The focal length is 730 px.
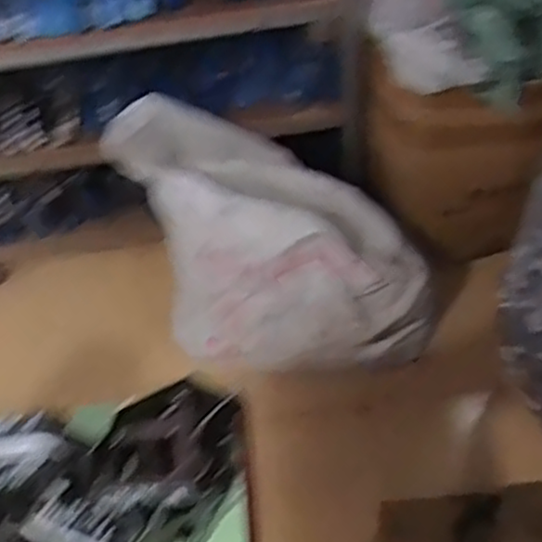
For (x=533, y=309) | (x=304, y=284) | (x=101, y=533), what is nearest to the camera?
(x=101, y=533)

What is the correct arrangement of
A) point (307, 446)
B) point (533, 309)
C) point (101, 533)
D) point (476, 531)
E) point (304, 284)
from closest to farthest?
point (101, 533) → point (533, 309) → point (476, 531) → point (304, 284) → point (307, 446)

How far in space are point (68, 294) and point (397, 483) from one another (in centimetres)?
97.0

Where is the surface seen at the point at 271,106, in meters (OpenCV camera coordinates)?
(0.001, -0.383, 1.690)

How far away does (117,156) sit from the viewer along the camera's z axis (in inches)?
55.37

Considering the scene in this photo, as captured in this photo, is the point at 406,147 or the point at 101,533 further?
the point at 406,147

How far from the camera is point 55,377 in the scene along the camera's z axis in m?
1.986

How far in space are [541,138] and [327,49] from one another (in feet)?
1.597

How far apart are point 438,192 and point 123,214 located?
0.794 m

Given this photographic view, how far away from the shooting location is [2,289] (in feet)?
6.431

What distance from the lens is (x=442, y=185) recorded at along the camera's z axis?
166.6 centimetres

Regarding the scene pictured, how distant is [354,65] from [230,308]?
1.948ft

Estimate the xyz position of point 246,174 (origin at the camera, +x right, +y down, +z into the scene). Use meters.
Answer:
(-0.054, -0.213, 1.602)

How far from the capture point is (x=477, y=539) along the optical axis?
4.474 feet

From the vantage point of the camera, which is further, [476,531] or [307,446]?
[307,446]

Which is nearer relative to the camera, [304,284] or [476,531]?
[476,531]

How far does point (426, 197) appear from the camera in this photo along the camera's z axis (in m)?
1.728

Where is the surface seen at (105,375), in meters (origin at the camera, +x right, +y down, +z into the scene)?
(-0.446, 0.280, 1.987)

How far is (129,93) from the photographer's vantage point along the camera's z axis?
167.2 centimetres

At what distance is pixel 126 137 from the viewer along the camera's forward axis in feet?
4.557

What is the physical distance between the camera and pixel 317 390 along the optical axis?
1.776m

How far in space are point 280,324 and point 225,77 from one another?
56.9 cm

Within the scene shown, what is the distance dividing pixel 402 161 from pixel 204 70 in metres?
0.492
